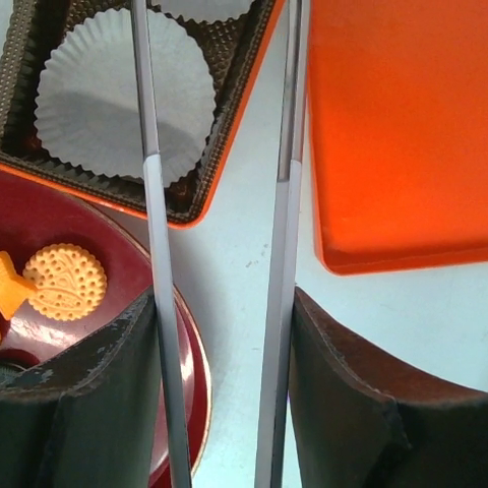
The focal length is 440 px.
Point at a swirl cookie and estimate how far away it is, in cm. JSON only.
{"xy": [65, 271], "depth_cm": 25.9}
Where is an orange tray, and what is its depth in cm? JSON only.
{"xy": [484, 97], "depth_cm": 26.6}
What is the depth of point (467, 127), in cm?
27.0
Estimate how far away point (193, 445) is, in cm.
29.5
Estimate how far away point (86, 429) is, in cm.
6.1
